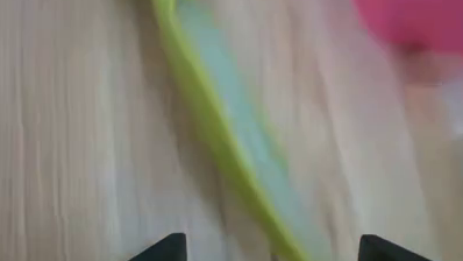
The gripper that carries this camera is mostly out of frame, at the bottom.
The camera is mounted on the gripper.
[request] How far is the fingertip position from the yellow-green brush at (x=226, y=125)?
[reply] Around 4.3 cm
